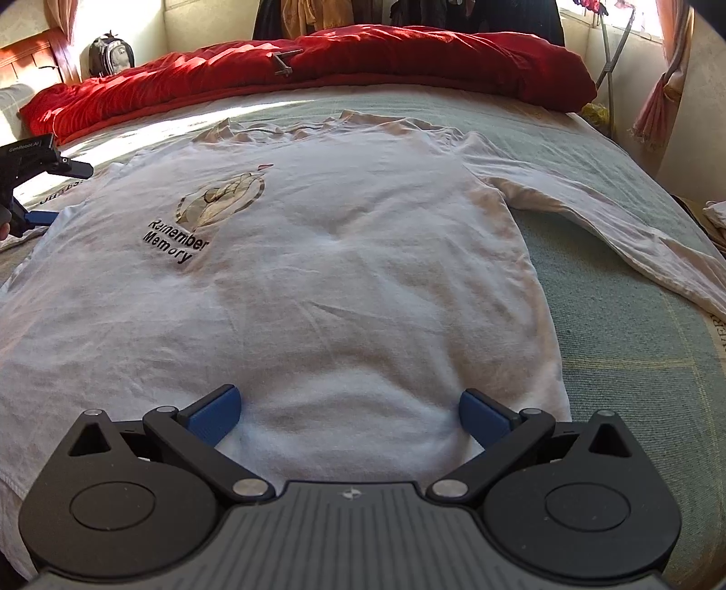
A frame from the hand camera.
Out of the grey-green cover at [636, 355] and the red duvet at [318, 59], closest to the camera is the grey-green cover.
Out of the spot at pixel [289, 534] and the white long-sleeved shirt at [345, 272], closest to the camera is the spot at pixel [289, 534].
Out of the spot at pixel [143, 394] and the spot at pixel [155, 425], closest to the camera is the spot at pixel [155, 425].
Out of the spot at pixel [283, 352] and the spot at pixel [328, 46], closest to the camera is the spot at pixel [283, 352].
Out of the spot at pixel [257, 267] and the spot at pixel [492, 455], closest to the camera is the spot at pixel [492, 455].
The distance of the spot at pixel [143, 394] from the red duvet at [318, 59] is about 745 millimetres.
The actual distance between the spot at pixel [289, 534] and the white long-sleeved shirt at [345, 272] is close to 157 millimetres.
